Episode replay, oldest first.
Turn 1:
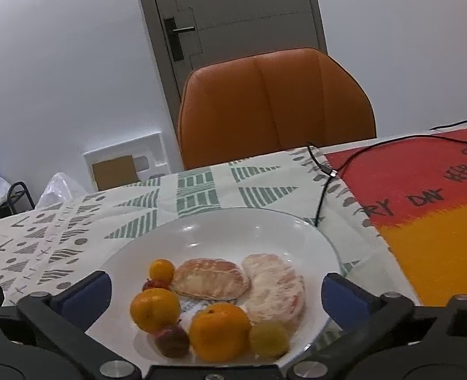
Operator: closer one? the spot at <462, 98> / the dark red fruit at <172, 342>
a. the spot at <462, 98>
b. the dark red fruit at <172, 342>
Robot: b. the dark red fruit at <172, 342>
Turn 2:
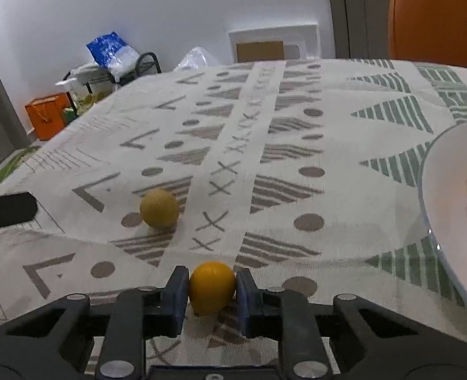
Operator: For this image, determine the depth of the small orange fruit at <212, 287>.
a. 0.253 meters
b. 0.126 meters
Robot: b. 0.126 meters
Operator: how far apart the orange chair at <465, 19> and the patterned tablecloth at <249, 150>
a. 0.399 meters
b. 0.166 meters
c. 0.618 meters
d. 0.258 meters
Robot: c. 0.618 meters
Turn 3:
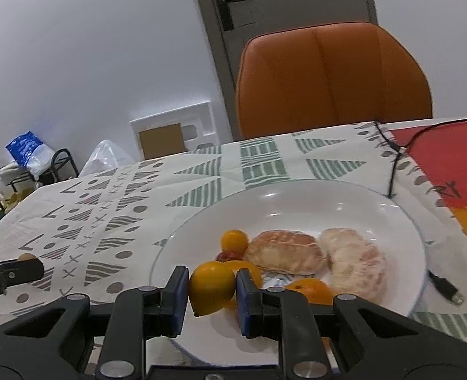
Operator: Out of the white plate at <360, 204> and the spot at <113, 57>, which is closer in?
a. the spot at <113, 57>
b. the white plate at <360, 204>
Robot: b. the white plate at <360, 204>
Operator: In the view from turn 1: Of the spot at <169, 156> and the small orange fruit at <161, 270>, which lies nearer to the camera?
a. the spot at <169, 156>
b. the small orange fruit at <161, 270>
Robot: b. the small orange fruit at <161, 270>
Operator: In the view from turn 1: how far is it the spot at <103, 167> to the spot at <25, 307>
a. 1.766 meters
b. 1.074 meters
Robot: a. 1.766 meters
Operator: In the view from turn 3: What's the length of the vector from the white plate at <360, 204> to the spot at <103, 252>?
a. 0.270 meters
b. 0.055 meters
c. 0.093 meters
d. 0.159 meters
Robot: a. 0.270 meters
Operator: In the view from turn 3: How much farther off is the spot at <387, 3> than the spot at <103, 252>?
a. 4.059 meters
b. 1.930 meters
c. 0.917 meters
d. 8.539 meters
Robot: c. 0.917 meters
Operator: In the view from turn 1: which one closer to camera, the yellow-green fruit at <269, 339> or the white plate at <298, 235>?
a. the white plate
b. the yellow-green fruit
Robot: b. the yellow-green fruit
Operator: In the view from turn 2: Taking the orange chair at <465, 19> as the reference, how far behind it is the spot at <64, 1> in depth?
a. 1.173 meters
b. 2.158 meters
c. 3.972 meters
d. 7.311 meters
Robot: a. 1.173 meters
